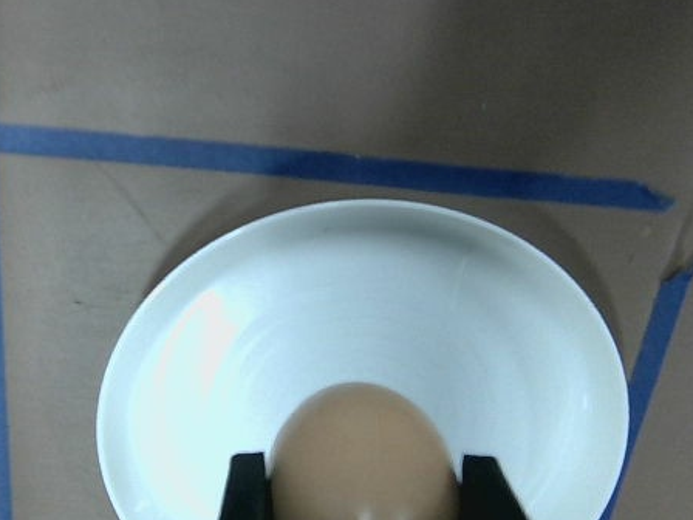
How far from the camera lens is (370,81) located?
0.736 ft

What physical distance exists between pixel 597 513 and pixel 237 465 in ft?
0.56

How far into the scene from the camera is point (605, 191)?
240mm

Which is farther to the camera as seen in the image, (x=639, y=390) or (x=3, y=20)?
(x=639, y=390)

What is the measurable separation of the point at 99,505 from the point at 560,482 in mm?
178

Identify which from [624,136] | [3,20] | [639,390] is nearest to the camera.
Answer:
[3,20]

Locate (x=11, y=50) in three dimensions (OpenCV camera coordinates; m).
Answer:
(-0.104, -0.065, 0.215)

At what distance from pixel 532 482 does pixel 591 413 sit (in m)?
0.04

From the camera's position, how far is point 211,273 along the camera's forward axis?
0.23 m

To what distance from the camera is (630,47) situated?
8.86 inches

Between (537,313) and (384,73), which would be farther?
(537,313)

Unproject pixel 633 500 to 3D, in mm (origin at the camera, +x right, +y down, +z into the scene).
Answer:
(111, 94, 286)

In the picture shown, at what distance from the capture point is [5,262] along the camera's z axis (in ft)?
0.78

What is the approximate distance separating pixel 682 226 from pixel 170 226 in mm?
171

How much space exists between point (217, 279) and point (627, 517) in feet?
0.62

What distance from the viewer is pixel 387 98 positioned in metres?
0.23

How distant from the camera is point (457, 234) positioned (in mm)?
229

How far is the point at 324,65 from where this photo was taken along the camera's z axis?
0.728 feet

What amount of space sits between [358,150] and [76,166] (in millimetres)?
92

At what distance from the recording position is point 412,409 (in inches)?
6.07

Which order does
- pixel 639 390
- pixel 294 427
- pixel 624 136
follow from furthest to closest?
pixel 639 390 > pixel 624 136 > pixel 294 427

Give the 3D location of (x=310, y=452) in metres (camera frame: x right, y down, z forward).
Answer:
(-0.007, 0.039, 0.144)

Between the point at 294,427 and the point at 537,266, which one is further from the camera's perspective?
the point at 537,266
